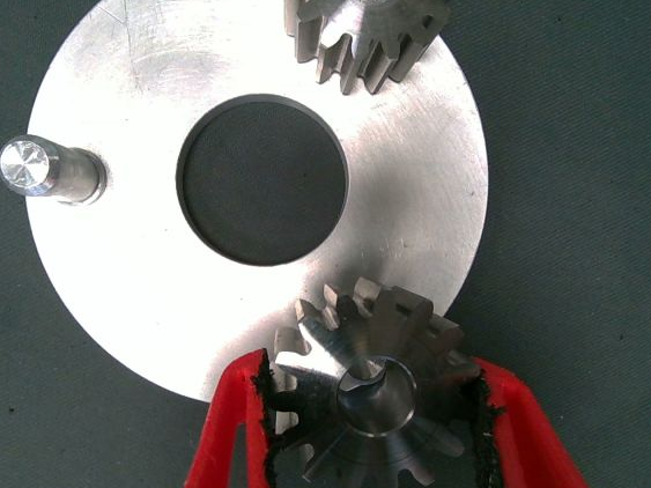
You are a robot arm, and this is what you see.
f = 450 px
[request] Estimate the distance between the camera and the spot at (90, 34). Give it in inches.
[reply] 5.0 in
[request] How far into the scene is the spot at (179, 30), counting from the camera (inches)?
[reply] 5.1 in
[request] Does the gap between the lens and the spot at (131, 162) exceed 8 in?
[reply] no
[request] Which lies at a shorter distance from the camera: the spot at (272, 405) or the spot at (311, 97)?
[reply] the spot at (272, 405)
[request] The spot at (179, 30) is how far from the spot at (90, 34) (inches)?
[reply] 1.0 in
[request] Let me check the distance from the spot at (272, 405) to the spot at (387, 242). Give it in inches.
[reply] 2.6 in
